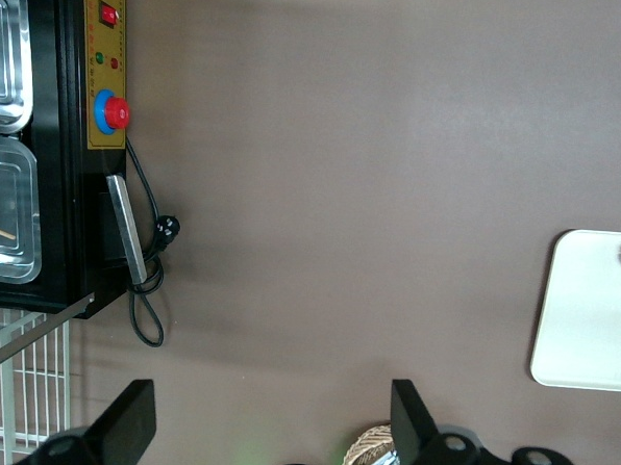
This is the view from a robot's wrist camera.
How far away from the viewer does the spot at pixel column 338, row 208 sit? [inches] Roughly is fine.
Approximately 23 inches.
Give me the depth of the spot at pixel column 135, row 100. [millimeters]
It's about 574 millimeters away.
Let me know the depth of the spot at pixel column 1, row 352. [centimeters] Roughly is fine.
The spot at pixel column 1, row 352 sits about 40 centimeters away.
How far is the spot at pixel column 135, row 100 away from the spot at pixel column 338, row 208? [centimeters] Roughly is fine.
About 32 centimeters apart.
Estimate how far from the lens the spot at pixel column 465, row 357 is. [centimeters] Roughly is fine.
It's about 62 centimeters away.
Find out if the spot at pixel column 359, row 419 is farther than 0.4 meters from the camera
Yes.
